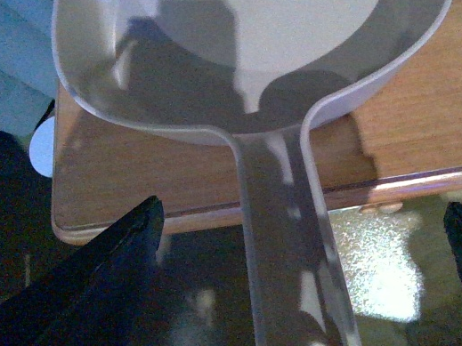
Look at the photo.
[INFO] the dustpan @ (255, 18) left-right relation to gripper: Left.
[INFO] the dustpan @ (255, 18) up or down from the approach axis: Up.
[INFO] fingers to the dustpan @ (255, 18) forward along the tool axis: 16.3 cm.
